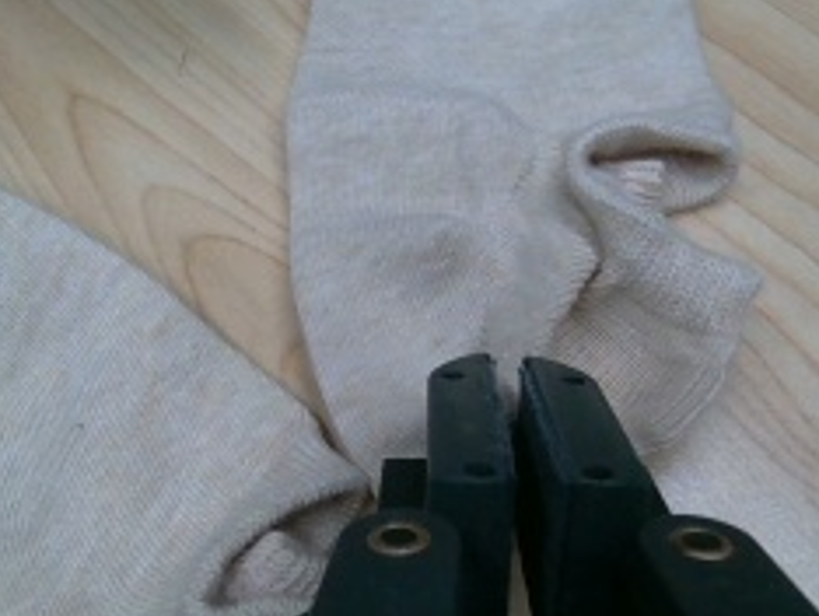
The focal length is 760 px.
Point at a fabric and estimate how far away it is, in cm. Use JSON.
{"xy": [509, 106], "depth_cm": 14.3}
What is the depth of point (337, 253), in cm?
11.9
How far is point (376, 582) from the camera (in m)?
0.064
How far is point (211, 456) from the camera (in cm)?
11.7
